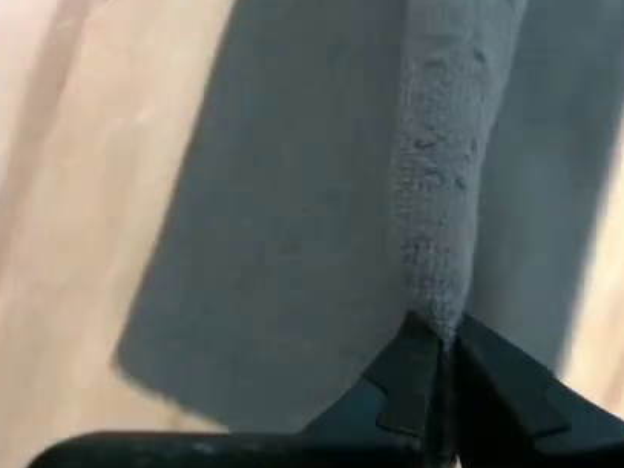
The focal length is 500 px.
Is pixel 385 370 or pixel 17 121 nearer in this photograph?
pixel 385 370

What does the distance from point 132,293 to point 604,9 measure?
0.248 m

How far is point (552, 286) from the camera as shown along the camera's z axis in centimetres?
20.7

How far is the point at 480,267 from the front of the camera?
0.211m

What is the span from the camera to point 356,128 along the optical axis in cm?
22.3

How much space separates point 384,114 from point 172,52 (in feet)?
0.325

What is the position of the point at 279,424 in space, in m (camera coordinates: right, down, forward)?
(-0.014, 0.084, 0.219)

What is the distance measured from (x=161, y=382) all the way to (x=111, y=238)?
0.068m

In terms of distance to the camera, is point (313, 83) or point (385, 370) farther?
point (313, 83)

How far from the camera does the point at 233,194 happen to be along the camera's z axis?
22.8 centimetres

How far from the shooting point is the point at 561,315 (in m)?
0.206

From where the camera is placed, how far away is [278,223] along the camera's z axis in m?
0.225

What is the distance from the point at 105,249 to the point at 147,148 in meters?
0.049

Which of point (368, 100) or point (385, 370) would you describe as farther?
point (368, 100)

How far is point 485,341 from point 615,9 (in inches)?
8.12

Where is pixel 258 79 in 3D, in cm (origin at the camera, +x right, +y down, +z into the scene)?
(-2.3, -6.9, 23.0)

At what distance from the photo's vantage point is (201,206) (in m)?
0.230

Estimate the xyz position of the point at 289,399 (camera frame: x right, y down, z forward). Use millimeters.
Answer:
(-10, 73, 219)

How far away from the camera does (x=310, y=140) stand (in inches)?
8.87

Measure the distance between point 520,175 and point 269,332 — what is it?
0.431 feet

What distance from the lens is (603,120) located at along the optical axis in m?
0.209
